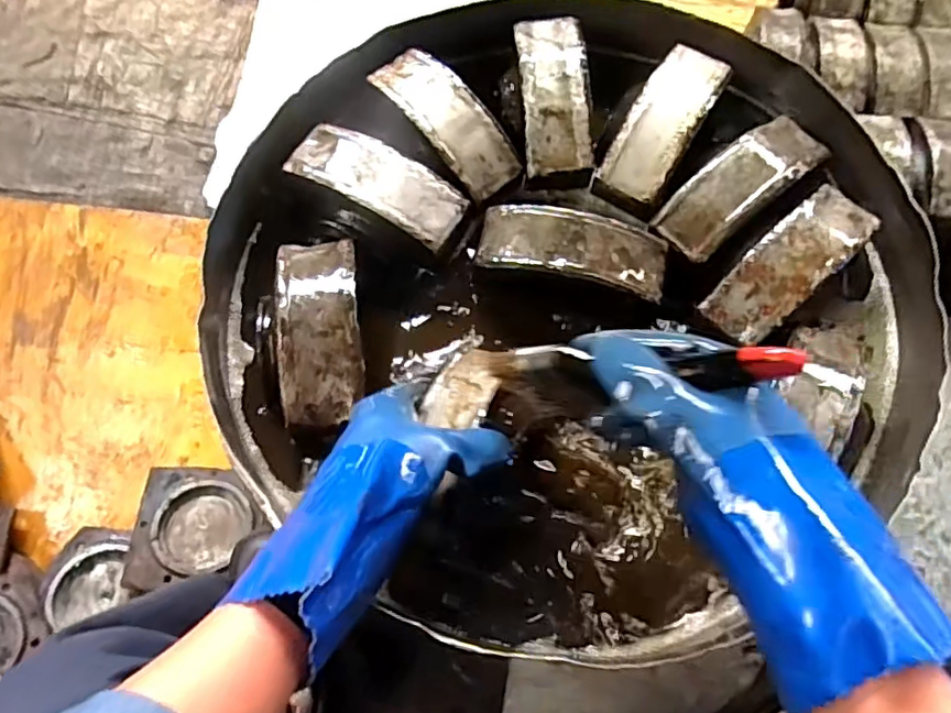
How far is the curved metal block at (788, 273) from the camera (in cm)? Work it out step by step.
Edges: (720, 330), (855, 203)
Physical size ≈ 15.4 cm
Size in the image = √((855 - 720)² + (330 - 203)²) = 185 px
Focal length ≈ 650 px
Depth = focal length · physical size / size in the image = 650 · 15.4 / 185 = 54.1 cm
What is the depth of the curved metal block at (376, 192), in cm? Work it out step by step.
Edges: (303, 140), (459, 224)
Physical size ≈ 15.6 cm
Size in the image = √((459 - 303)² + (224 - 140)²) = 177 px
Depth = focal length · physical size / size in the image = 650 · 15.6 / 177 = 57.3 cm
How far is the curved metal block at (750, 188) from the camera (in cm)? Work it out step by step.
Edges: (670, 242), (803, 130)
Physical size ≈ 15.2 cm
Size in the image = √((803 - 670)² + (242 - 130)²) = 174 px
Depth = focal length · physical size / size in the image = 650 · 15.2 / 174 = 56.8 cm
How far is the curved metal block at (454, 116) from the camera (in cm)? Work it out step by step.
Edges: (395, 58), (507, 184)
Physical size ≈ 15.6 cm
Size in the image = √((507 - 395)² + (184 - 58)²) = 169 px
Depth = focal length · physical size / size in the image = 650 · 15.6 / 169 = 60.0 cm
